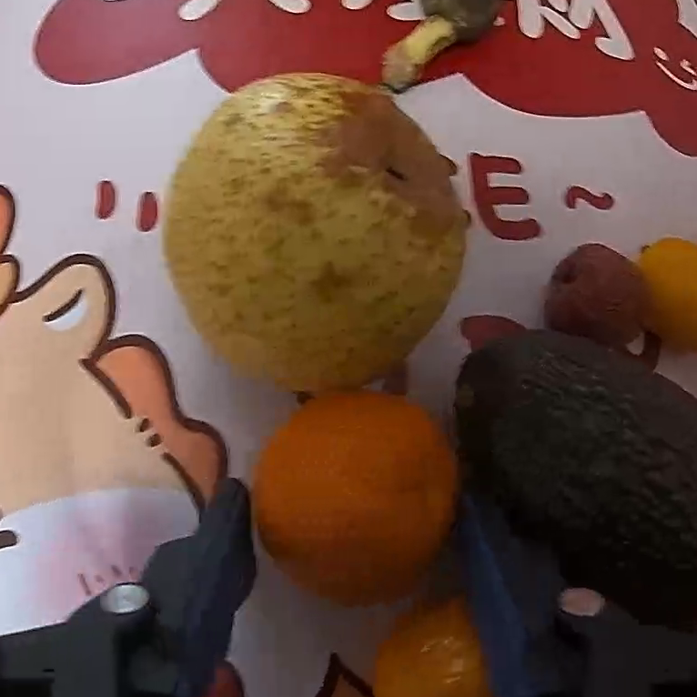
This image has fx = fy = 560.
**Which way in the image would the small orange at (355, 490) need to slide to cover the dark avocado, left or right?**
right

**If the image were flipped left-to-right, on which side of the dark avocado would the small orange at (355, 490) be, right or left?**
right

